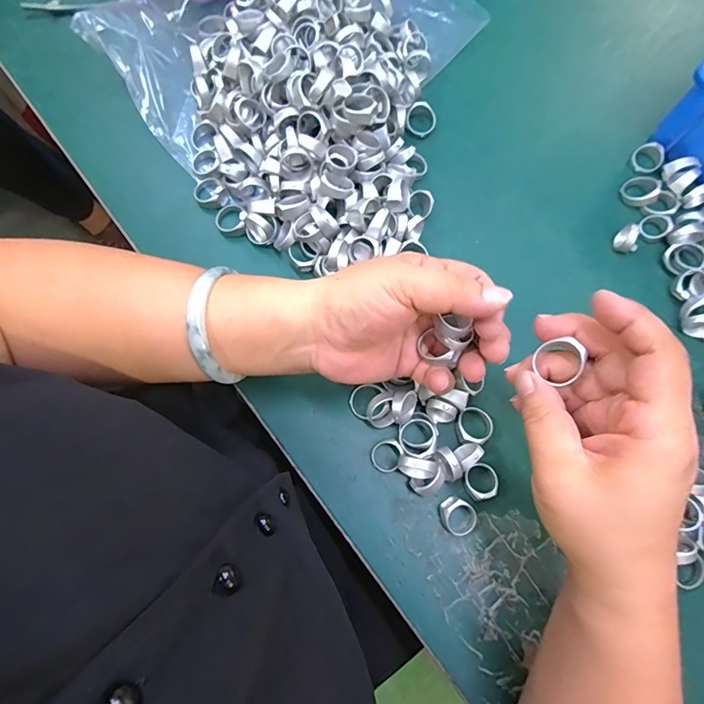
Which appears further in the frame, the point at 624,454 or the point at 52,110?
the point at 52,110

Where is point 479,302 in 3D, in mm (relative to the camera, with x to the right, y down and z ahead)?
(61, -24, 208)

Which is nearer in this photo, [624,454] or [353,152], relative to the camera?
[624,454]

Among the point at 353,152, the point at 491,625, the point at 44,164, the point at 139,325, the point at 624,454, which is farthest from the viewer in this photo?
the point at 44,164

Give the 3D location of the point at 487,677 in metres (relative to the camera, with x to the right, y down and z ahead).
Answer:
(0.082, 0.197, 0.264)

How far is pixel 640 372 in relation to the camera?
183mm

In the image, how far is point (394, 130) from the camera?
0.365 metres

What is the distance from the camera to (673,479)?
0.172m

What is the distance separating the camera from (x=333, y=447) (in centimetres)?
30.2

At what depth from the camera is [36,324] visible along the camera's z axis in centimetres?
23.5

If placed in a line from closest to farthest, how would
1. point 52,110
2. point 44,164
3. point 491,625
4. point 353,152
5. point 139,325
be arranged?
point 139,325, point 491,625, point 353,152, point 52,110, point 44,164

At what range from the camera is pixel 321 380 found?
0.317m

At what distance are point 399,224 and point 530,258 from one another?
110 mm

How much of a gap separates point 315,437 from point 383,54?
0.320 meters

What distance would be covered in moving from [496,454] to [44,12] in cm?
53.9

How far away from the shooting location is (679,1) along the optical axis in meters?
0.425

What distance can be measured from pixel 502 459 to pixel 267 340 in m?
0.182

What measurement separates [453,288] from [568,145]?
0.863 ft

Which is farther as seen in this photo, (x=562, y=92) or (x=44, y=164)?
(x=44, y=164)

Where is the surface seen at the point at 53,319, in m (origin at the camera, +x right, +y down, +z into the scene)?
(-0.161, -0.017, 0.235)

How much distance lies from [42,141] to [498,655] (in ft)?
4.015

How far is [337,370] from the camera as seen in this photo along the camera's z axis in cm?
24.0

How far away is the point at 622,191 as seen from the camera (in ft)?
1.194
